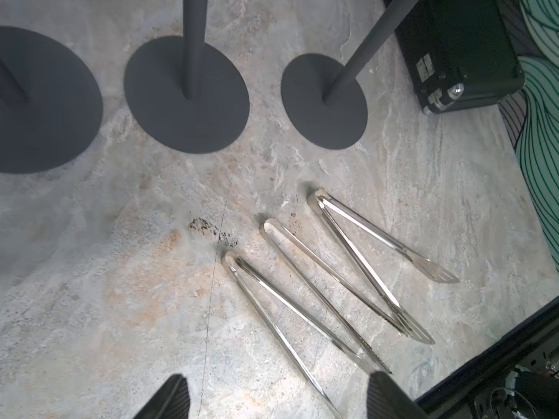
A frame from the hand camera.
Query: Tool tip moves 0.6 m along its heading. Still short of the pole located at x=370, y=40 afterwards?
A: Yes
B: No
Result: B
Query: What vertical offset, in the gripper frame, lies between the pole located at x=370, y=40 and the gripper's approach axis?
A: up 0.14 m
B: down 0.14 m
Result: A
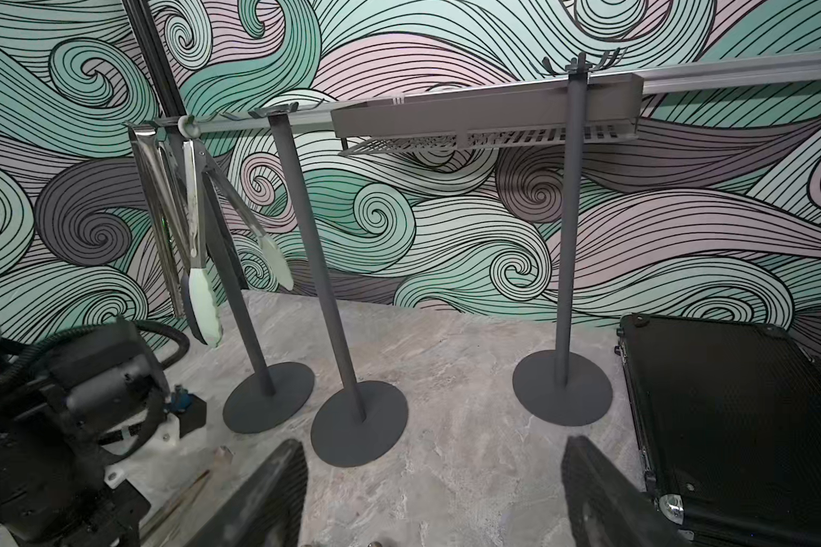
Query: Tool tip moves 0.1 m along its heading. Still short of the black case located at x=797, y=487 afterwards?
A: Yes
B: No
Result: A
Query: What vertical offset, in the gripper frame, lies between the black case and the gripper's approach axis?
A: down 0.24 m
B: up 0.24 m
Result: A
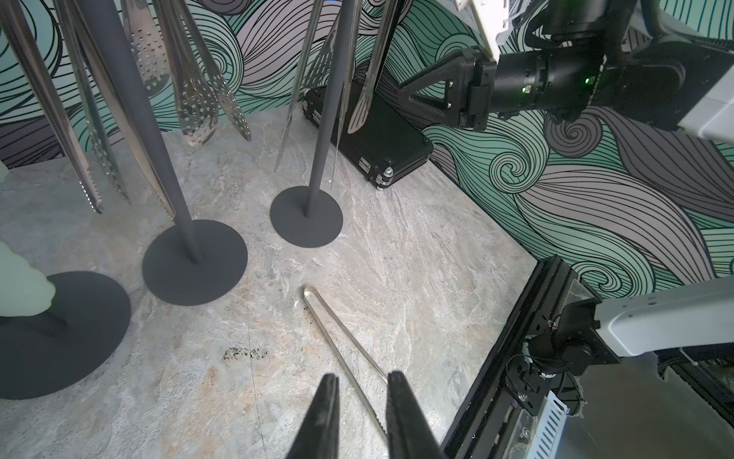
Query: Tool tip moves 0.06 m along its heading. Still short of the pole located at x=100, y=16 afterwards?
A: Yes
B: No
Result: A
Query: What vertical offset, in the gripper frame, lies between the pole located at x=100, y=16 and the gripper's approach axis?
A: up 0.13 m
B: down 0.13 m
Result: A
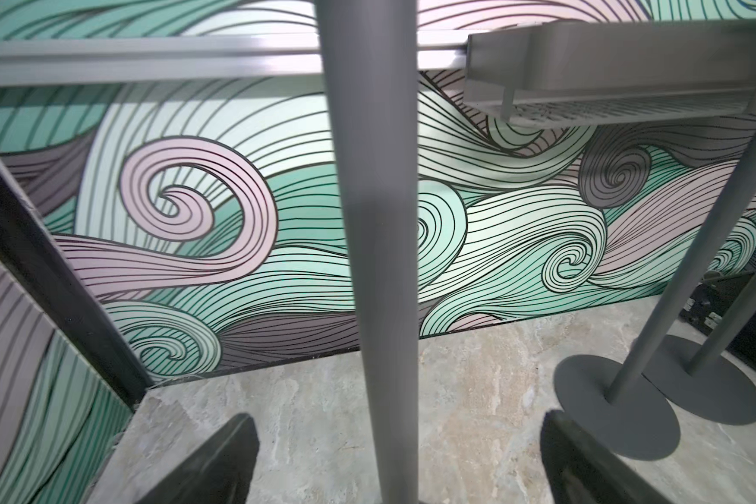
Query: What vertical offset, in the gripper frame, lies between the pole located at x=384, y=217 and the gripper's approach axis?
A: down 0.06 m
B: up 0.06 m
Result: B
